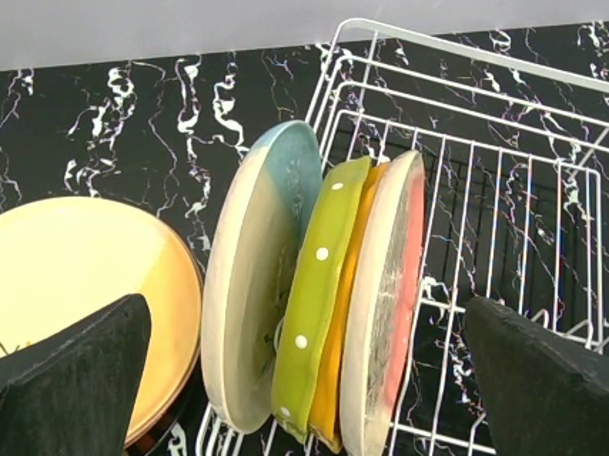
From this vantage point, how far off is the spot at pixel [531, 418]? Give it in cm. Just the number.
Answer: 10.6
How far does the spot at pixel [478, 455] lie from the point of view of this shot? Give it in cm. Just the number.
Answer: 43.2
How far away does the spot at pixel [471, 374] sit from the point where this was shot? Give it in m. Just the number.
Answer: 0.465
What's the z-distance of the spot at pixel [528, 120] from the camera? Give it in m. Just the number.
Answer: 0.617
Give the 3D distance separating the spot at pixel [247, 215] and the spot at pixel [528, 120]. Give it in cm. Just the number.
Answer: 44.4
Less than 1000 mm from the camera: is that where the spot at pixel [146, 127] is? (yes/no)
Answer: Yes
